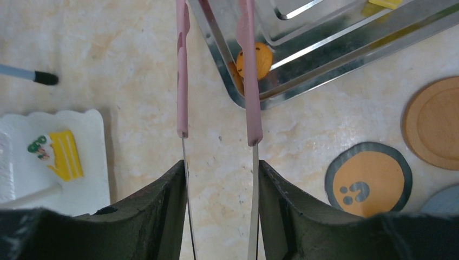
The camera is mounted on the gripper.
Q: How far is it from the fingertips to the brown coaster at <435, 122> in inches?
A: roughly 8.7 in
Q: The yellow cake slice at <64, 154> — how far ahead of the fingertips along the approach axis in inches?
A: roughly 4.3 in
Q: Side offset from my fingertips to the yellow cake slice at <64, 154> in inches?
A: left by 9.2 in
